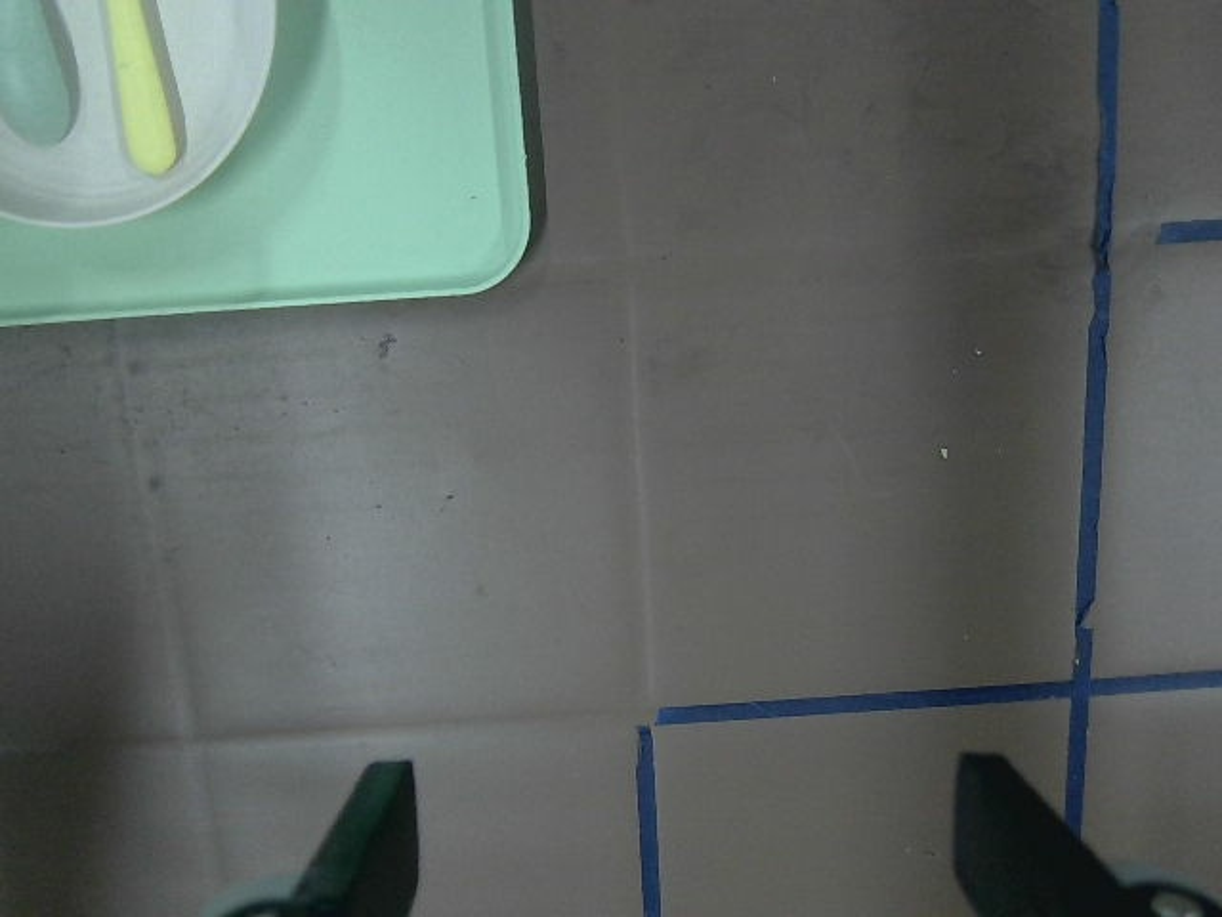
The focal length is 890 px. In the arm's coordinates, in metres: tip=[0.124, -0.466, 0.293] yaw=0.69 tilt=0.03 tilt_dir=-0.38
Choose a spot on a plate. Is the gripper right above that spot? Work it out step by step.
Plate: at (83, 180)
Where the gripper would land: (633, 497)
Offset right in the picture ~ -0.255 m
Offset up in the picture ~ 0.161 m
Picture right, in the arm's axes = (cos(yaw), sin(yaw)) = (cos(0.69), sin(0.69)) = (0.771, 0.637)
Picture up, in the arm's axes = (-sin(yaw), cos(yaw)) = (-0.637, 0.771)
Move = offset right * picture right + offset up * picture up = -0.255 * (0.771, 0.637) + 0.161 * (-0.637, 0.771) = (-0.299, -0.038) m
Target = tip + move = (0.124, -0.466) + (-0.299, -0.038) = (-0.175, -0.504) m
Length of the move = sqrt((-0.299)**2 + (-0.038)**2) = 0.301 m
Lined up (within 0.02 m)? 0.301 >= 0.02, so no
